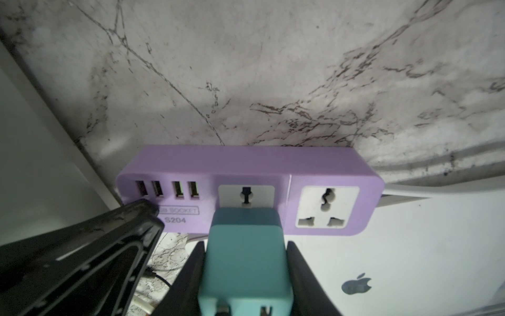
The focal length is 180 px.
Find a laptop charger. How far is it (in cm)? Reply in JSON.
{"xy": [246, 260], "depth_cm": 8.0}
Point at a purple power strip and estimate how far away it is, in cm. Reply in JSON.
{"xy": [246, 163], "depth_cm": 10.6}
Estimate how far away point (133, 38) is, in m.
0.096
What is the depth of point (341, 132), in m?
0.121
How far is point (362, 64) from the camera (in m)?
0.102
